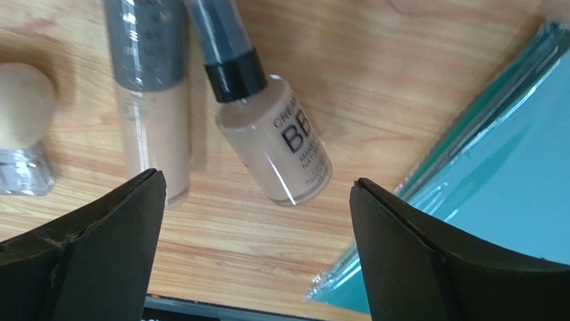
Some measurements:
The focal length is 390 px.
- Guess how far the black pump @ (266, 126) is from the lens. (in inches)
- 6 in
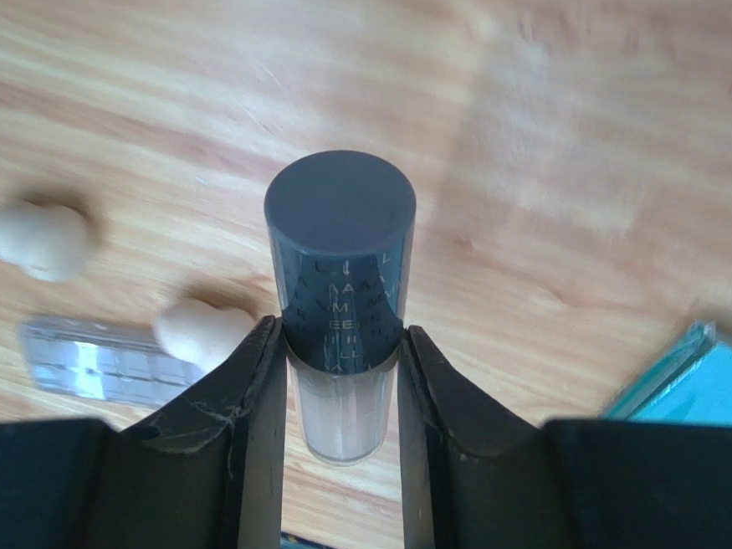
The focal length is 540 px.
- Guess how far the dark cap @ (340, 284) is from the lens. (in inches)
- 4 in
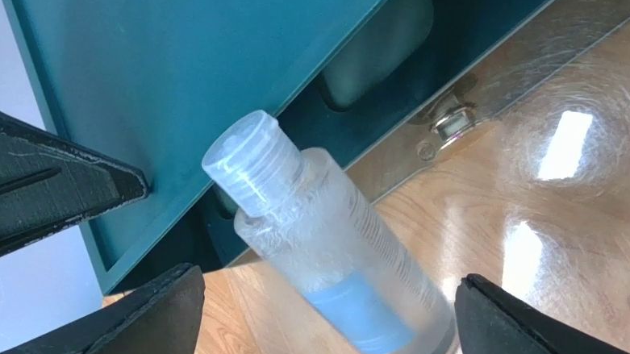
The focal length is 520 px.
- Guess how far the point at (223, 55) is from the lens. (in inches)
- 8 in
